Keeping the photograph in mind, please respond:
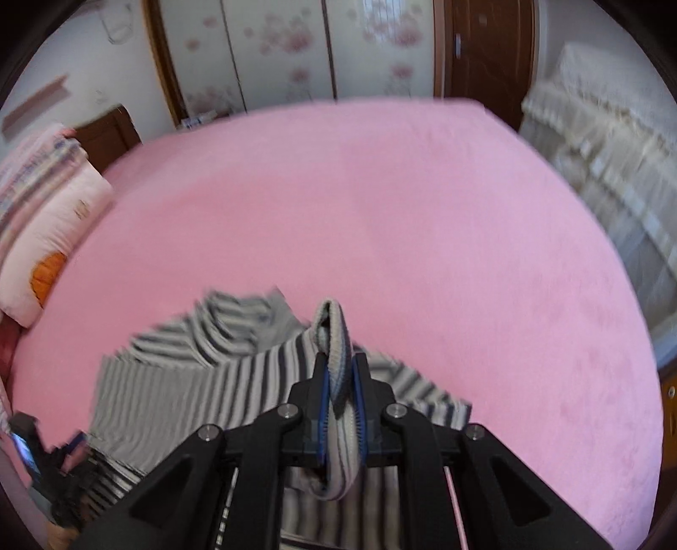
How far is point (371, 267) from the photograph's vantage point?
1.025 ft

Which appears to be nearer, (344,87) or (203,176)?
(203,176)

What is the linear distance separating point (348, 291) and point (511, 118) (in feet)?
8.52

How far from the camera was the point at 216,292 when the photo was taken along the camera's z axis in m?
0.30

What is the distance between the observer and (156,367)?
0.25m

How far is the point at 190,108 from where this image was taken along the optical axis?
4.638ft

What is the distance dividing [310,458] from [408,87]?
187.7 cm

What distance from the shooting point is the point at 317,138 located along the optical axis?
615mm

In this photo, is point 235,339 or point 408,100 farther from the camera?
point 408,100

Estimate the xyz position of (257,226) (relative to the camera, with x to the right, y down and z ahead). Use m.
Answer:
(-0.132, -0.106, 0.393)

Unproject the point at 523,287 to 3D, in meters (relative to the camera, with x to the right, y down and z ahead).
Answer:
(0.231, -0.008, 0.266)

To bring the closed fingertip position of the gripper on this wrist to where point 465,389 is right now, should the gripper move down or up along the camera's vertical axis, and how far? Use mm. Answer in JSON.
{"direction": "down", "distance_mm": 54}

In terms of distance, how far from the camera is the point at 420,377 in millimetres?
223

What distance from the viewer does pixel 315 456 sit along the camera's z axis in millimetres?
64

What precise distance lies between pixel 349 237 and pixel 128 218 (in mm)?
644

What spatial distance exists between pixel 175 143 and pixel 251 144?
0.66 metres

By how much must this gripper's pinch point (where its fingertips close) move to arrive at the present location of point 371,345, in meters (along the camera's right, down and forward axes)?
(0.030, 0.015, 0.122)

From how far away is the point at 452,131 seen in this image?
0.59 meters

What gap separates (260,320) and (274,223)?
0.18 meters

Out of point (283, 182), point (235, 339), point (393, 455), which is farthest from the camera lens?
point (283, 182)

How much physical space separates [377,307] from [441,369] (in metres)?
0.10

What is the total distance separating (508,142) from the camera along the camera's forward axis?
530 mm

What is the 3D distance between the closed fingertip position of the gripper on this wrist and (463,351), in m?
0.16

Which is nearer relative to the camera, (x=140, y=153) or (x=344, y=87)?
(x=140, y=153)

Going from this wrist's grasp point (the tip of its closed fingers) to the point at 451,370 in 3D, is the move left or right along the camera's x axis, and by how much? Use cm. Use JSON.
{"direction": "right", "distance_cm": 10.7}

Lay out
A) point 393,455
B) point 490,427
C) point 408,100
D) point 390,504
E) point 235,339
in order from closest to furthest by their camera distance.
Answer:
point 393,455 < point 390,504 < point 490,427 < point 235,339 < point 408,100

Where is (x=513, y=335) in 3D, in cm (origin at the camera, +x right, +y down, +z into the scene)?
(18.9, 4.6, 23.4)
